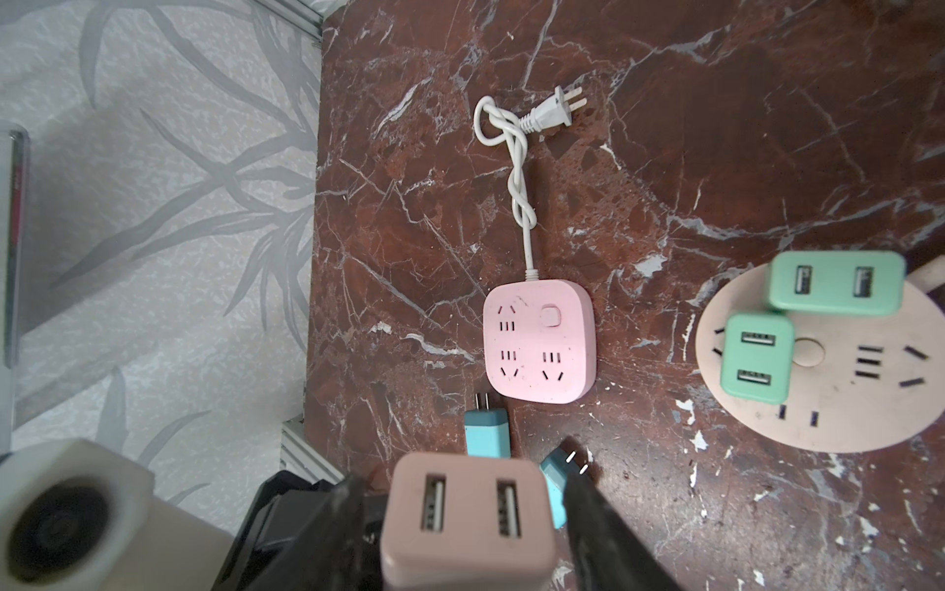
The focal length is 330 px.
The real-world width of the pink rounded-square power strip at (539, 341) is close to 0.101m.
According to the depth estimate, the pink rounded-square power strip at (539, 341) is 0.286m from the camera.
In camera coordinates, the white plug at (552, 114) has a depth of 0.285m.
